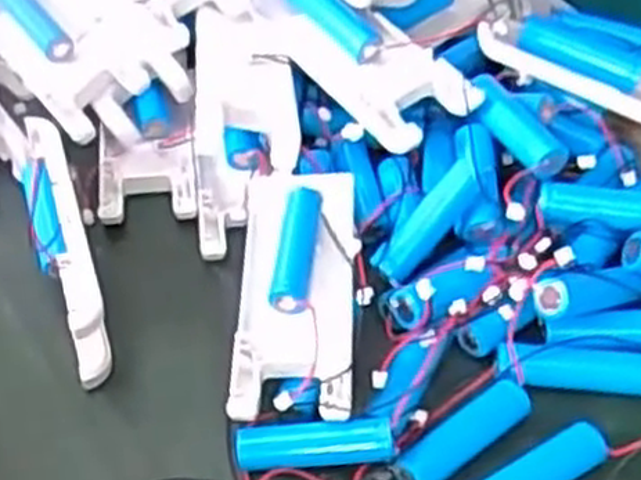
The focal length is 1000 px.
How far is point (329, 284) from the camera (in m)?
0.344
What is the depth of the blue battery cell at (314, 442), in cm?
32.5
